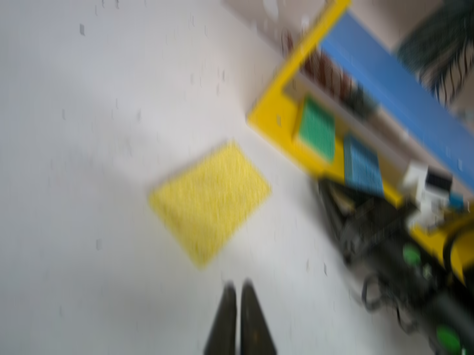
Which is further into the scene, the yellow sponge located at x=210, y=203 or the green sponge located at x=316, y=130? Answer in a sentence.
I'd go with the green sponge.

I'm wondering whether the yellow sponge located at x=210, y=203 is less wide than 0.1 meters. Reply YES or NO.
YES

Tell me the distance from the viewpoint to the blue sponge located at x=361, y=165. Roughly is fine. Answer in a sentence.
It's roughly 0.39 meters from the lens.

